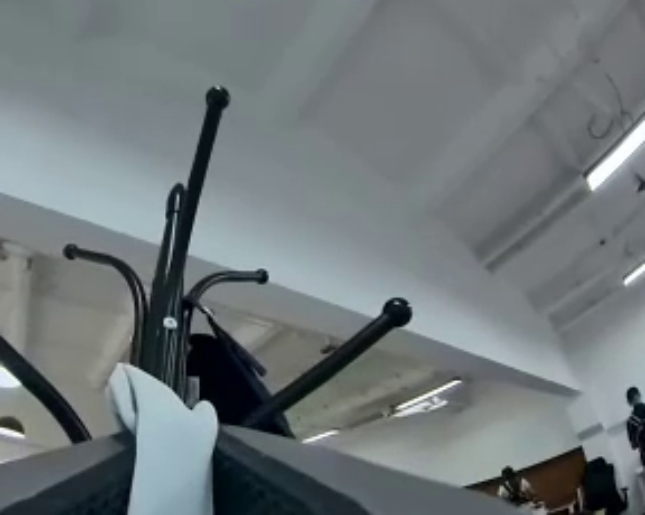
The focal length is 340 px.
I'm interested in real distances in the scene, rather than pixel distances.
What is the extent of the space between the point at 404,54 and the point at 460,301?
69.29 inches

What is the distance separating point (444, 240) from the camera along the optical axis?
318.7 cm

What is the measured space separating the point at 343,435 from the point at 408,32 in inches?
251.26

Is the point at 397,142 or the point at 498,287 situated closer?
the point at 397,142

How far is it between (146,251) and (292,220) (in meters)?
0.792

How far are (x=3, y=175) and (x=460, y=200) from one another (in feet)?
11.640

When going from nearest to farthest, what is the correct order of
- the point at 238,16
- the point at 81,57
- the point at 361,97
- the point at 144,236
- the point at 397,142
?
the point at 144,236, the point at 81,57, the point at 238,16, the point at 361,97, the point at 397,142

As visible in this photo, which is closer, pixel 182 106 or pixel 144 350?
pixel 144 350

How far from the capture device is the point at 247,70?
2.110m

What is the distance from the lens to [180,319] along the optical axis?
0.854 ft

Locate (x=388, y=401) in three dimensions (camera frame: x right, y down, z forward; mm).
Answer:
(1179, 2354, 5660)

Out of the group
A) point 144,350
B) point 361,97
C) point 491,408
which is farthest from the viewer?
point 491,408

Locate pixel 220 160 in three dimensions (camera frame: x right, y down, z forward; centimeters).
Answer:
(-47.0, -47.8, 155.7)

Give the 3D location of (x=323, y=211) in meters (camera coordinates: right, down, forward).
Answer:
(0.011, -0.251, 1.910)

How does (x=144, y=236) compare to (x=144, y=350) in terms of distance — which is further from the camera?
(x=144, y=236)

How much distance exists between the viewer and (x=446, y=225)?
3610 mm

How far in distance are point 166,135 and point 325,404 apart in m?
5.413

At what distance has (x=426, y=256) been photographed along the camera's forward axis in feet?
8.515

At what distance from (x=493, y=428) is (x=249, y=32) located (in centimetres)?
607.7

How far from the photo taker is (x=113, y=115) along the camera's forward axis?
48.61 inches

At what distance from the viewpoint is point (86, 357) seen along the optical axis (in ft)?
13.904

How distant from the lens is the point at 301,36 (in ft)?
6.708

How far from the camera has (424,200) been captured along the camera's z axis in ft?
10.891
